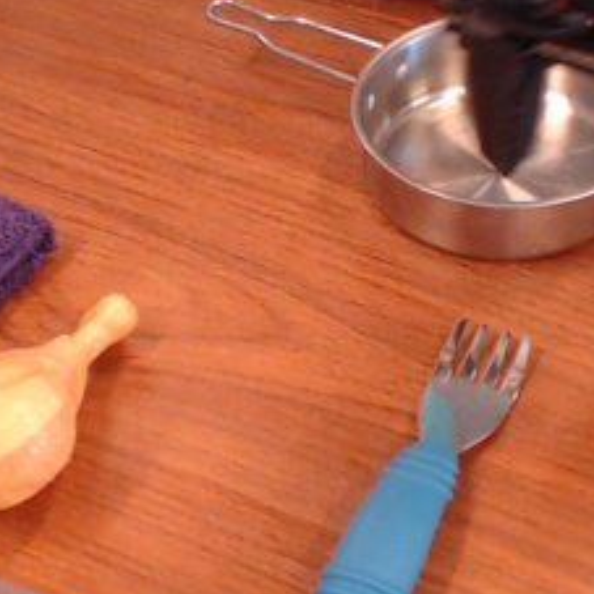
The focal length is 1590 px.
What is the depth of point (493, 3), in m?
0.408
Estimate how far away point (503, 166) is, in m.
0.439
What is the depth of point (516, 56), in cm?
40.9
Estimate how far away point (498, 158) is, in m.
0.433
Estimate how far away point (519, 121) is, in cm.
43.7
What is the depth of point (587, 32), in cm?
40.6
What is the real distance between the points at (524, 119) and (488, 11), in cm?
4.3
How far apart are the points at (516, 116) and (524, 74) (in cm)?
1.2
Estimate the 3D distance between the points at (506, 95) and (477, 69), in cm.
1.1
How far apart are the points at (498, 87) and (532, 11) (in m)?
0.021
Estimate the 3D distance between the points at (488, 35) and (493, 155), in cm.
4.0
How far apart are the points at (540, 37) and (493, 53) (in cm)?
1.3
